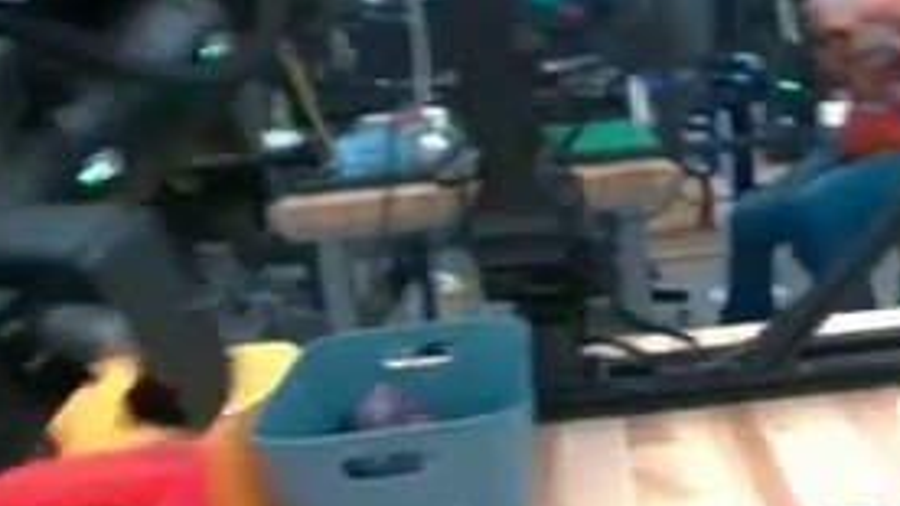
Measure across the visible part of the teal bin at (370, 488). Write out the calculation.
Physical span ≈ 13.4 cm
Edge pixels: (259, 455), (532, 432)
Span in the image = √((532 - 259)² + (455 - 432)²) = 274 px
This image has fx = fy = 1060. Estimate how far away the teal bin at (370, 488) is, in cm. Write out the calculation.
Distance from the camera = focal length × physical span / span in the image = 1060 × 13.4 / 274 = 51.8 cm
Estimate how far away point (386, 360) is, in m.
0.686
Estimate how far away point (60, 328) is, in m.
0.221
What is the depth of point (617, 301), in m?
0.723
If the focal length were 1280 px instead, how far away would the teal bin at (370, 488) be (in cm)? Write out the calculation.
Distance from the camera = focal length × physical span / span in the image = 1280 × 13.4 / 274 = 62.6 cm
